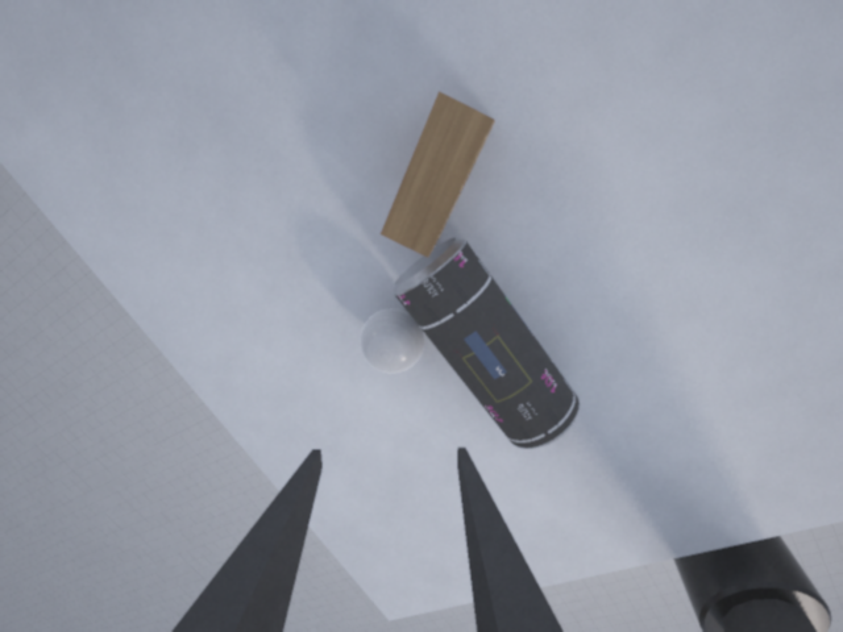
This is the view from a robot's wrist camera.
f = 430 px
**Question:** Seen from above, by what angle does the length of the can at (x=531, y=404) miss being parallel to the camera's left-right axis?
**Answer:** 53 degrees

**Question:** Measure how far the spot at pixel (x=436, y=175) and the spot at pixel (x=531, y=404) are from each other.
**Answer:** 6 inches

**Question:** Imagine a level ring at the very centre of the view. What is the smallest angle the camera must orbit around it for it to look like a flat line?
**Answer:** 64 degrees

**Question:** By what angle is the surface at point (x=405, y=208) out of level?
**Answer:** 0 degrees

